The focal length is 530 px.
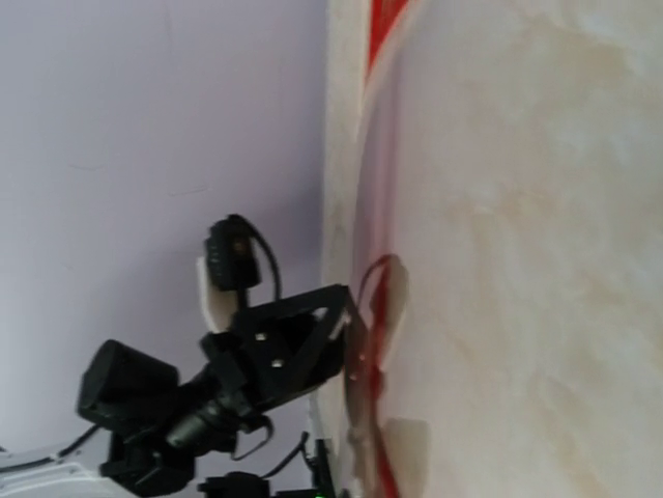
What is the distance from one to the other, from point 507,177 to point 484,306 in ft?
0.170

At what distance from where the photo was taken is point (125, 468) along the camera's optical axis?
411mm

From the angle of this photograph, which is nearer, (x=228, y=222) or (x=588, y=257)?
(x=588, y=257)

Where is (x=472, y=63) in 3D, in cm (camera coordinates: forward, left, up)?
(19.8, -5.8, 7.3)

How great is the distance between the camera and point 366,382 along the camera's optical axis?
0.387 meters

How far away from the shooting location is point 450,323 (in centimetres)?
23.4

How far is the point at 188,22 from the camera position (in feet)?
1.813

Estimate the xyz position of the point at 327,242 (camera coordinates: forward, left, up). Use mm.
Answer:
(576, -2, 8)

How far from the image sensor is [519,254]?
0.561 feet

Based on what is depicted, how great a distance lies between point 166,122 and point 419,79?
41.5 cm

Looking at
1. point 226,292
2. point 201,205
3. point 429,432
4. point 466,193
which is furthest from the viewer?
point 201,205

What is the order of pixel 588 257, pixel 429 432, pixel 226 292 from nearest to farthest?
pixel 588 257 → pixel 429 432 → pixel 226 292

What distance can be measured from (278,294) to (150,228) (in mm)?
226

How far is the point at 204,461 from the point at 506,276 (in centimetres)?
78.8

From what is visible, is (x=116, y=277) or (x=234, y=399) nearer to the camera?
(x=234, y=399)

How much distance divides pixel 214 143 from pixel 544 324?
526mm

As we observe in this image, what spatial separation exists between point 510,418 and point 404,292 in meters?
0.132

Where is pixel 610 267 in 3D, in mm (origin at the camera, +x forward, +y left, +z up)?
(124, -72, -5)

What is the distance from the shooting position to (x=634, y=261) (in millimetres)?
115

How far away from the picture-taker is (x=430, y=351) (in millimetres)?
261

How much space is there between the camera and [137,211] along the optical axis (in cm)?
64.0

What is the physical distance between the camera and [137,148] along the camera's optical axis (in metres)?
0.607

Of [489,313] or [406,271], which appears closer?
[489,313]
